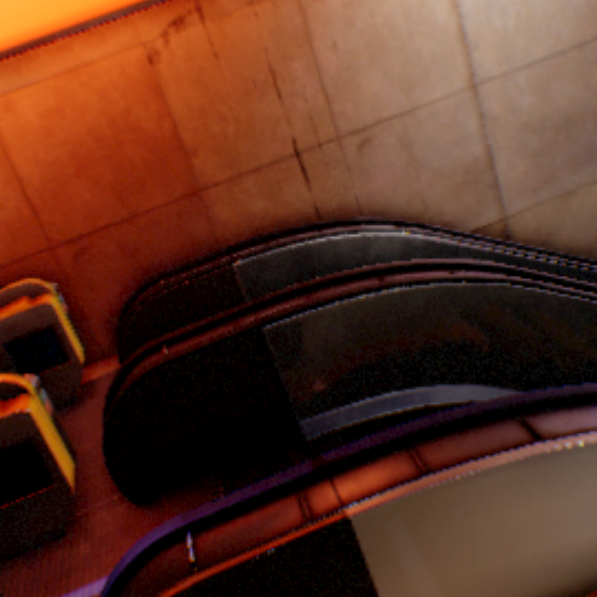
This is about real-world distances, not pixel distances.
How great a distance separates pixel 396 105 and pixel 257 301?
3008 millimetres

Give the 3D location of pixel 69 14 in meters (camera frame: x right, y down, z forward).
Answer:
(-1.97, -2.45, 5.77)

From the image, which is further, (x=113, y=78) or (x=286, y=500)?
(x=113, y=78)

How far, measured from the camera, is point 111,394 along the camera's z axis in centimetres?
511

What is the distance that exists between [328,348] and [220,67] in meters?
3.03

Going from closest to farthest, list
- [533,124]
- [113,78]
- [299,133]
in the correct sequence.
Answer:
[113,78] → [299,133] → [533,124]

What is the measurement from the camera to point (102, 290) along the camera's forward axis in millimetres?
7026

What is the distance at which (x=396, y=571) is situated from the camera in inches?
129

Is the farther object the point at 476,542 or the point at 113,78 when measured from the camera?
the point at 113,78

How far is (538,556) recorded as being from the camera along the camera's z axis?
11.4ft

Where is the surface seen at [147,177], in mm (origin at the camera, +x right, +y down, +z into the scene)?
(-1471, -1184, 6682)

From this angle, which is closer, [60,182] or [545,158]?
[60,182]

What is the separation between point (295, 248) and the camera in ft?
22.3

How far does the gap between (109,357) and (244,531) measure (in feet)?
14.6

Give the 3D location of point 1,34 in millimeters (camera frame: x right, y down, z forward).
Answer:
(-2527, -2251, 5700)

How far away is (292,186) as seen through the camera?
708 centimetres

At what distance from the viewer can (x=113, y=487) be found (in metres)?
5.41

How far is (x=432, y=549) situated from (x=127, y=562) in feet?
4.50

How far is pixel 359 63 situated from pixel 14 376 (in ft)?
14.0

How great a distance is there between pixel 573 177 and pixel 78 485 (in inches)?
233

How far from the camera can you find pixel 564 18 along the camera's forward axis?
7067 millimetres

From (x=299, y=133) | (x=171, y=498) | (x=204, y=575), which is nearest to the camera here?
(x=204, y=575)

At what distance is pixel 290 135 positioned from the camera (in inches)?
270
